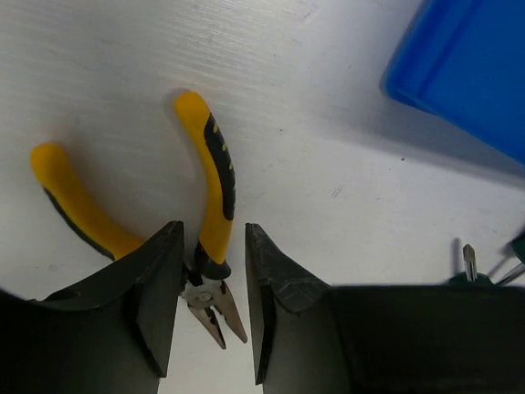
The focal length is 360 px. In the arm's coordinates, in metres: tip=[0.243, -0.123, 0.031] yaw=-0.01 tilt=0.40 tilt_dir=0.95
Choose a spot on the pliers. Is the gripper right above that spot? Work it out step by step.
Pliers: at (205, 290)
Going straight down, the gripper lands at: (204, 205)
Error right in the picture ≈ -0.003 m
Error up in the picture ≈ -0.049 m
Picture right, in the arm's axes = (cos(yaw), sin(yaw)) = (cos(-0.01), sin(-0.01)) = (1.000, -0.010)
Picture up, in the arm's axes = (-sin(yaw), cos(yaw)) = (0.010, 1.000)
Move = error right × picture right + error up × picture up = -0.003 × (1.000, -0.010) + (-0.049) × (0.010, 1.000) = (-0.003, -0.049) m
New position = tip + move = (0.243, -0.123) + (-0.003, -0.049) = (0.240, -0.172) m
Length of the move = √((-0.003)² + (-0.049)²) = 0.049 m
Lined up (within 0.02 m)? 0.049 ≥ 0.02, so no
